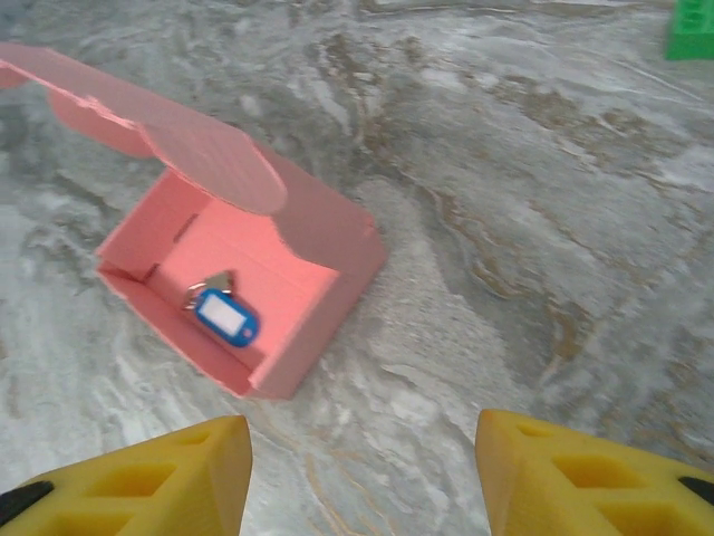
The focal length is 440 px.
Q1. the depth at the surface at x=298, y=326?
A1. 21.5 cm

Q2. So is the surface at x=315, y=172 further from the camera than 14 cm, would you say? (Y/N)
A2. Y

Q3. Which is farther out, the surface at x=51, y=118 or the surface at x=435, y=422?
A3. the surface at x=51, y=118

